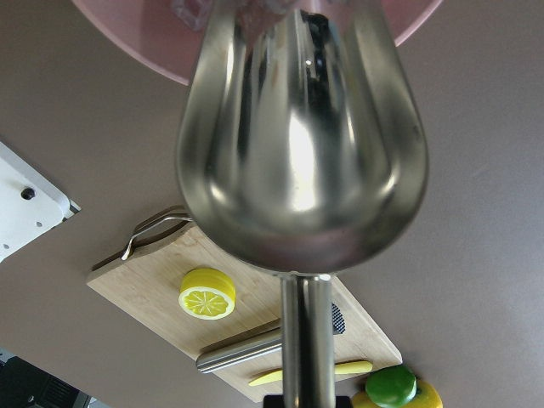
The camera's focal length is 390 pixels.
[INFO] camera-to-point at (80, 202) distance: 0.387 metres.
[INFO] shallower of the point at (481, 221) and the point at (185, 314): The point at (481, 221).
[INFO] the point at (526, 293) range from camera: 0.437 metres.
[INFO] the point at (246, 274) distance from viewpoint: 0.416 metres.
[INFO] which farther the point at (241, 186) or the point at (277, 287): The point at (277, 287).
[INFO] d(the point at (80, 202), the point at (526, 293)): 0.486 metres.
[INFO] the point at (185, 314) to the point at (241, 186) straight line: 0.380 metres.
